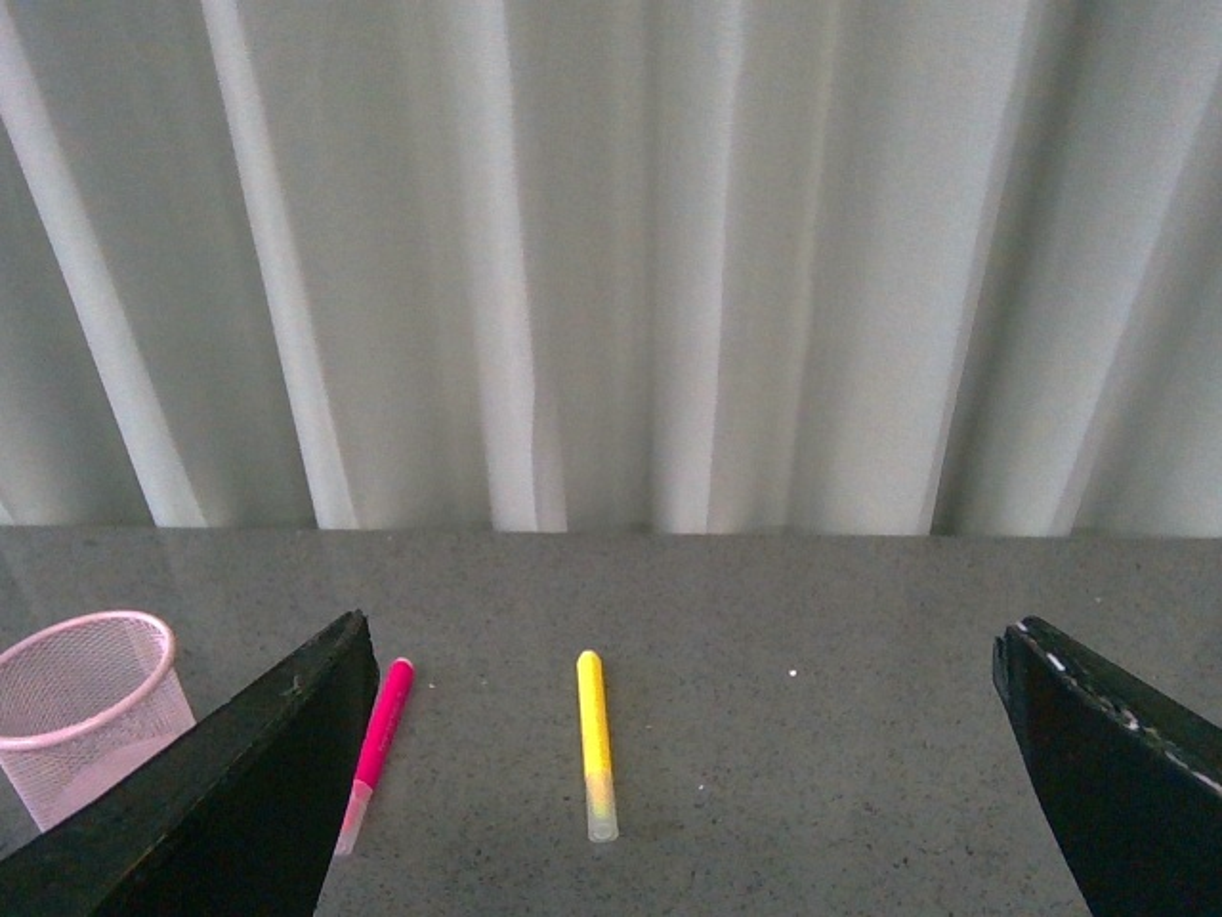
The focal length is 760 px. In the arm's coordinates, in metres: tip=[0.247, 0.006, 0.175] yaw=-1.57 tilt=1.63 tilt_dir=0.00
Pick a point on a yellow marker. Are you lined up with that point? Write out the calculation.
Yellow marker: at (596, 744)
Going straight down, the gripper lands: below the picture
Error right in the picture ≈ -0.025 m
Error up in the picture ≈ 0.238 m
Picture right, in the arm's axes = (cos(yaw), sin(yaw)) = (cos(-1.57), sin(-1.57)) = (0.001, -1.000)
Picture up, in the arm's axes = (-sin(yaw), cos(yaw)) = (1.000, 0.001)
Move = error right × picture right + error up × picture up = -0.025 × (0.001, -1.000) + 0.238 × (1.000, 0.001) = (0.238, 0.025) m
Target = tip + move = (0.247, 0.006) + (0.238, 0.025) = (0.485, 0.031) m
Length of the move = √(0.238² + 0.025²) = 0.239 m
Lined up (within 0.02 m)? 0.239 ≥ 0.02, so no
